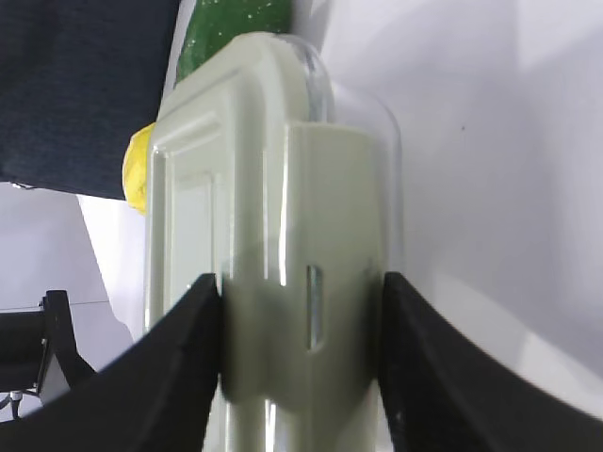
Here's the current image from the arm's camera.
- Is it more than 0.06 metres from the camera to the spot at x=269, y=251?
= Yes
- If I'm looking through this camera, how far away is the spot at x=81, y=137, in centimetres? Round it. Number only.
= 34
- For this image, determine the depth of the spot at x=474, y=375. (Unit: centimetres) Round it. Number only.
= 7
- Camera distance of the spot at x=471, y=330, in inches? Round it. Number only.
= 5
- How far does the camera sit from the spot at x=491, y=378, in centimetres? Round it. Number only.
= 7
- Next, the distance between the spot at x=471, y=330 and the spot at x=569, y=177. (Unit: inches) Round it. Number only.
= 2
